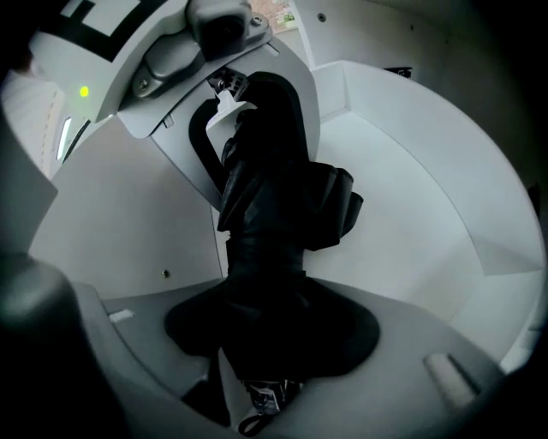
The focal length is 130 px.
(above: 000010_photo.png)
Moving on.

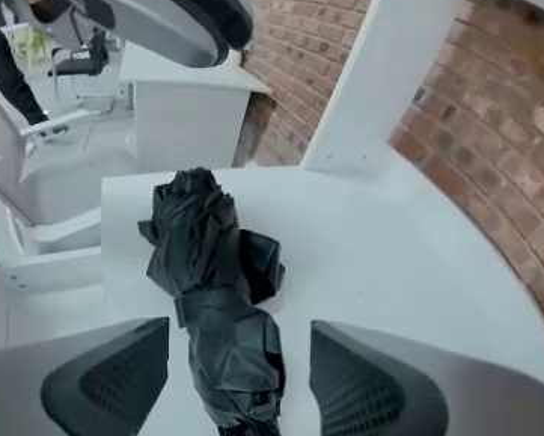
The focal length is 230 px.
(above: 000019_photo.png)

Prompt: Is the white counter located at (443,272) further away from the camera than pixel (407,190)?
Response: No.

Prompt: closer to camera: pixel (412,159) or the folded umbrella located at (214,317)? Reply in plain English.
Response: The folded umbrella located at (214,317), by the look of it.

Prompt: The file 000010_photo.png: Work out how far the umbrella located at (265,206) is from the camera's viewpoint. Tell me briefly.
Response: Close to 8.7 cm.

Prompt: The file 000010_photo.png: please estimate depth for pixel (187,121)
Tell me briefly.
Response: Depth: 6.9 cm.

